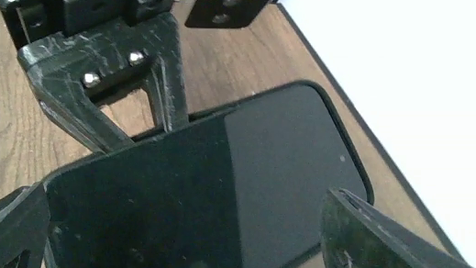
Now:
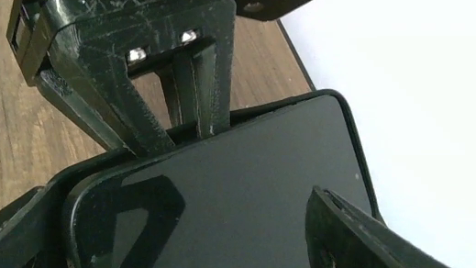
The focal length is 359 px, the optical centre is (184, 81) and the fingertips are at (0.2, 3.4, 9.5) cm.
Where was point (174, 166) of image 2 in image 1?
[130, 159]
